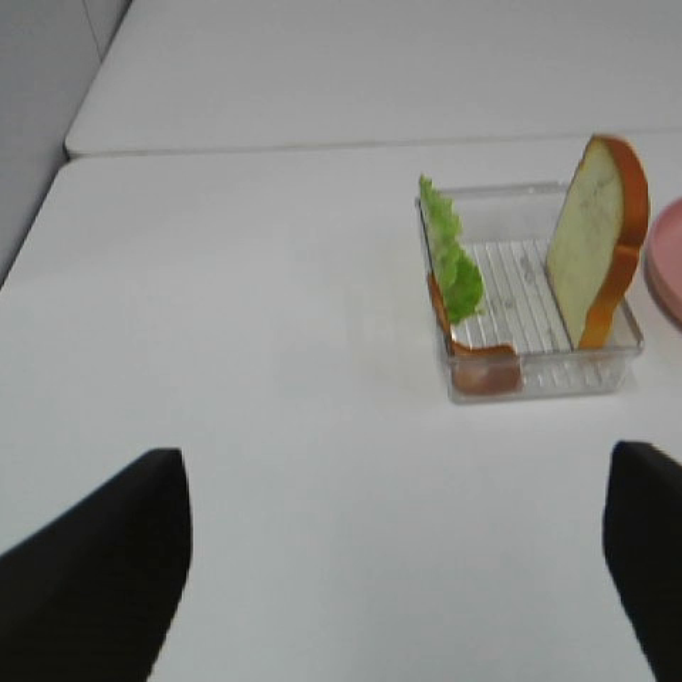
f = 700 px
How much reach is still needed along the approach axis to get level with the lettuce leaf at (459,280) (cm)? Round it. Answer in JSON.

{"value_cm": 40}

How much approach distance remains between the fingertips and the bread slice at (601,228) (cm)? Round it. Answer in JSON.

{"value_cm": 36}

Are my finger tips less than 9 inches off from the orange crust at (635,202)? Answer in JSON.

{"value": false}

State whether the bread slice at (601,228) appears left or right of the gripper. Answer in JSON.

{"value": "right"}

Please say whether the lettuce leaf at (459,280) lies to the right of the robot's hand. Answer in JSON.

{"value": true}

